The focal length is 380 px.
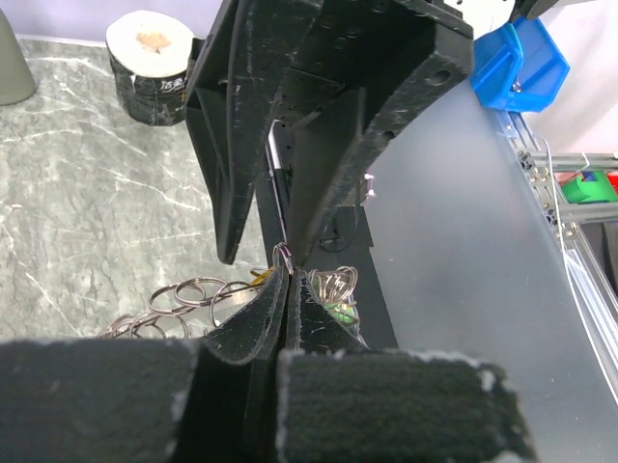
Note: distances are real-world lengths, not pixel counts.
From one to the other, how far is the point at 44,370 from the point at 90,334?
42.9cm

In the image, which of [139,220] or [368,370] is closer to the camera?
[368,370]

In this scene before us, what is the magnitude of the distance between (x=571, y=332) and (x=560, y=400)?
118mm

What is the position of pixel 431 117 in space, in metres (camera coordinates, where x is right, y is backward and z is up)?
(0.231, -0.706, 0.219)

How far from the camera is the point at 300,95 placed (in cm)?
17.3

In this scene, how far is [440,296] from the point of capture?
54.9 cm

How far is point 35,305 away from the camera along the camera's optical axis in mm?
391

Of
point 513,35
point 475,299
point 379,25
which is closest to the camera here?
point 379,25

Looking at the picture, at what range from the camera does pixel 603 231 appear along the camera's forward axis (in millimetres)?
880

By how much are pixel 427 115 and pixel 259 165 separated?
2.092 feet

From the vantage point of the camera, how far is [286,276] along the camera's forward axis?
134 millimetres

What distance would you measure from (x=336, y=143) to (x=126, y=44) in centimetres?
39.1

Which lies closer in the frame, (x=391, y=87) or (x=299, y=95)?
(x=391, y=87)

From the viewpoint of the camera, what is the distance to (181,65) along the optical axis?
44.9cm

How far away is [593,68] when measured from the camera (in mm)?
1103

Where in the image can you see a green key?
(338,311)

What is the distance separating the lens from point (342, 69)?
153 mm

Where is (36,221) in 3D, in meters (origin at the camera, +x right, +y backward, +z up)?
(-0.308, -0.424, 0.014)
